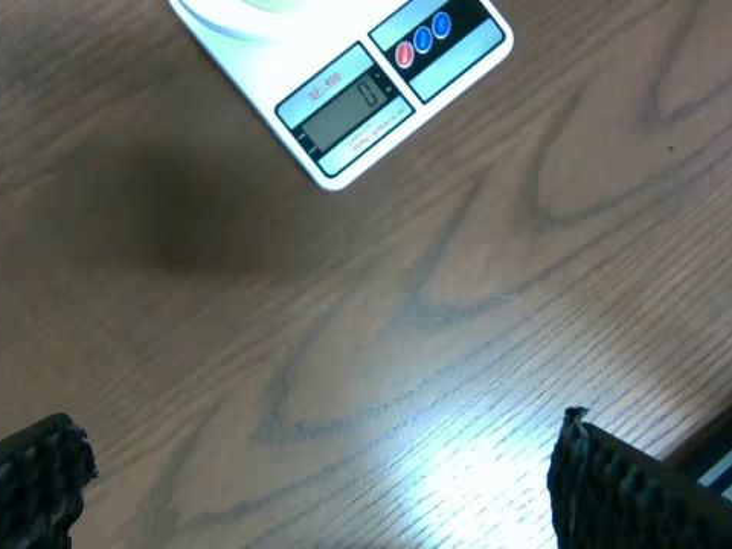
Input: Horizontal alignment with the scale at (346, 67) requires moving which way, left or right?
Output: right
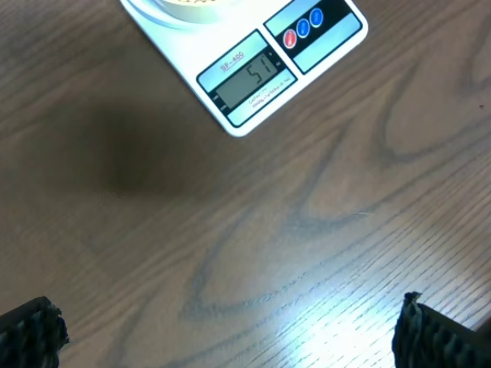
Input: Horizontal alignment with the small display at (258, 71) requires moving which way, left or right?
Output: right
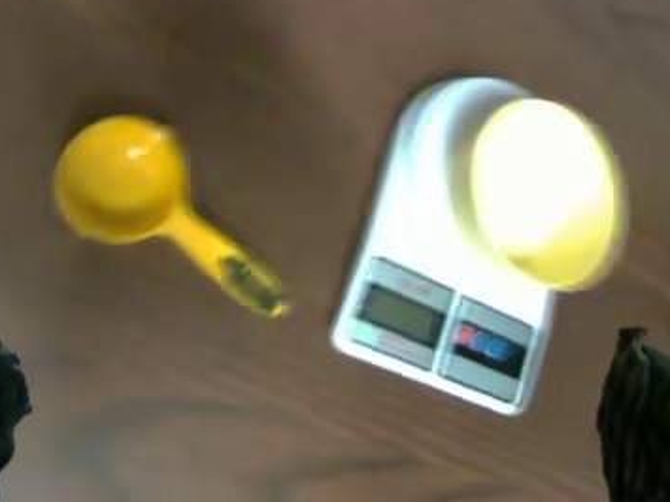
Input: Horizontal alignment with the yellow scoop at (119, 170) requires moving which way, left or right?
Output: left
